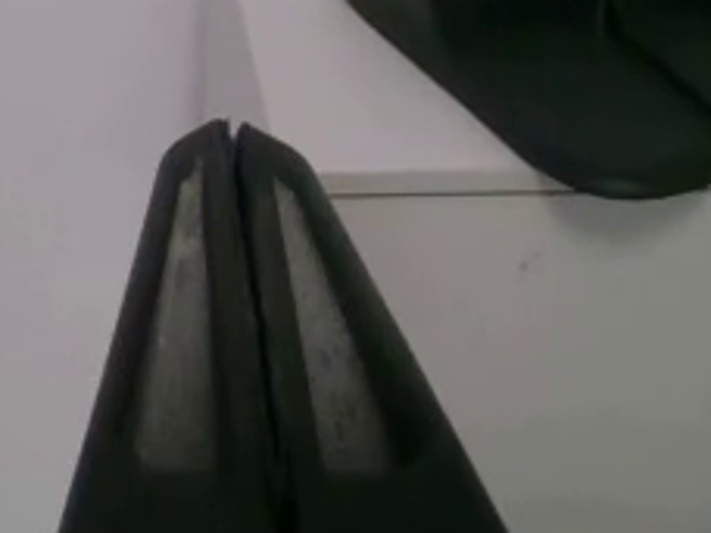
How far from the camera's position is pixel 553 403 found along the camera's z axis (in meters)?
0.412

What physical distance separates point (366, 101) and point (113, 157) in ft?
0.941

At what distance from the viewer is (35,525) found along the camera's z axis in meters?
0.802

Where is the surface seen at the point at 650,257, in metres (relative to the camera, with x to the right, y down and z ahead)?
(0.097, -0.004, 0.370)

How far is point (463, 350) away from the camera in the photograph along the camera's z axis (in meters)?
0.378

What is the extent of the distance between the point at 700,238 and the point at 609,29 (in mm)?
85

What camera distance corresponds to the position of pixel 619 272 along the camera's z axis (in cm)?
37.1

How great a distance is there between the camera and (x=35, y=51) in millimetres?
539

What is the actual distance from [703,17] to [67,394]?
1.619 ft

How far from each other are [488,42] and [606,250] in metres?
0.082

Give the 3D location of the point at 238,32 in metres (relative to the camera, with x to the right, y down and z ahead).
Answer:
(-0.048, -0.093, 0.398)

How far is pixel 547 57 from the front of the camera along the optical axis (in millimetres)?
368

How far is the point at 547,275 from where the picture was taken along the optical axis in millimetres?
364

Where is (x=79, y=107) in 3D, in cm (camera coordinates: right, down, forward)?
(-16.2, -9.2, 56.7)

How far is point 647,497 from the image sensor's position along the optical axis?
0.470m

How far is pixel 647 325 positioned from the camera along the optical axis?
394 mm
